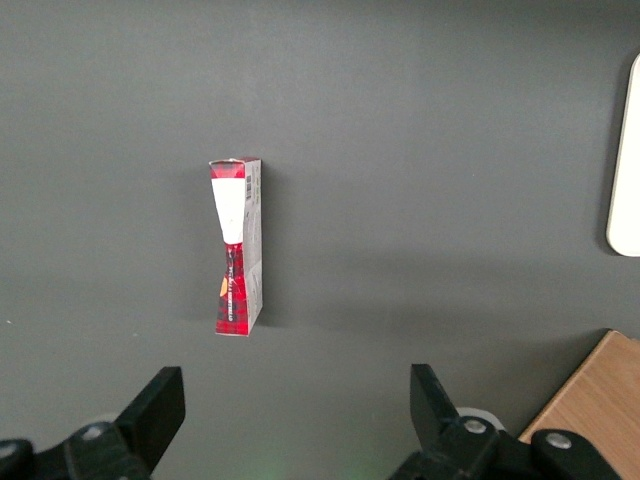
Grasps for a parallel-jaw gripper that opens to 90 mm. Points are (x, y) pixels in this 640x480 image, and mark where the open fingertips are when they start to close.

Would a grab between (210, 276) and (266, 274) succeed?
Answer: Yes

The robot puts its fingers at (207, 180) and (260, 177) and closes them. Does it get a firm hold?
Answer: No

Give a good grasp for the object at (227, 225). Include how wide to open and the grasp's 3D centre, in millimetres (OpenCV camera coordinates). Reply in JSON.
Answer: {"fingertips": [[219, 250], [263, 243]], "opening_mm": 56, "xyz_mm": [-99, 2, 474]}

